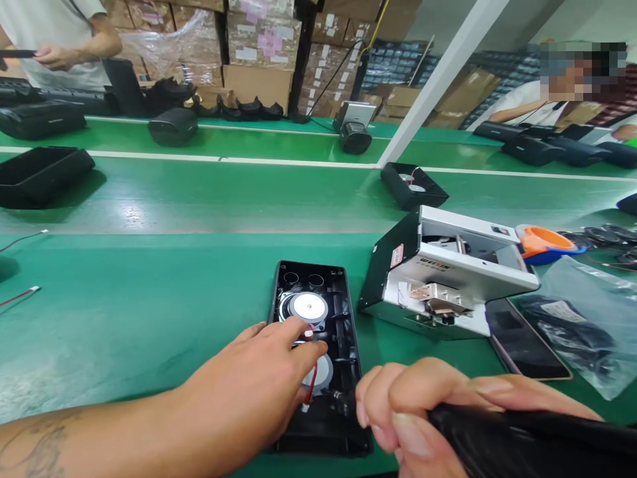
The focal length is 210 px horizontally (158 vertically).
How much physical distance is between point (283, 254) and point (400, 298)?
196 mm

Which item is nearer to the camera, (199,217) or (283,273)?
(283,273)

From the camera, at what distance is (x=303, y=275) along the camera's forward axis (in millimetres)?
306

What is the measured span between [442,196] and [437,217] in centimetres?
30.2

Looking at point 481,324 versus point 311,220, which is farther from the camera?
point 311,220

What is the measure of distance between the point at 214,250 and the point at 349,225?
292 millimetres

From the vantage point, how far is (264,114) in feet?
3.246

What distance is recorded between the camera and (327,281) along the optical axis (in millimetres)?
318

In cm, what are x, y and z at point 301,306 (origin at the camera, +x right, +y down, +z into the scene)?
(-2.2, 11.3, 26.3)

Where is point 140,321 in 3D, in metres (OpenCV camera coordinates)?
(-0.235, 0.147, 0.238)

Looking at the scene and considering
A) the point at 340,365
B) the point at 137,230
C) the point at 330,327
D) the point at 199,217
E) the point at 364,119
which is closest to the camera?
the point at 340,365

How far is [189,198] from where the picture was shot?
450 mm

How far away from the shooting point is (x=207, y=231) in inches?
14.55

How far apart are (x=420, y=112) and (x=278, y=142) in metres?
0.674

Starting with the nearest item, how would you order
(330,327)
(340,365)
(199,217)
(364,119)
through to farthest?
1. (340,365)
2. (330,327)
3. (199,217)
4. (364,119)

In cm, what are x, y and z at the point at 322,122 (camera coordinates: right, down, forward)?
(1.4, -82.8, 114.6)

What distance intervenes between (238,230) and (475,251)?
37.7cm

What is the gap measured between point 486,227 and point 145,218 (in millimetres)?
569

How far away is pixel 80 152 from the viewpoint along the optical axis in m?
0.391

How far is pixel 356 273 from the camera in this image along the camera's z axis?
37.9cm

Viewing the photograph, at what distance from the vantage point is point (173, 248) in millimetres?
315

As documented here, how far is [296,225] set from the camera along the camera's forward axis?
44.4 centimetres
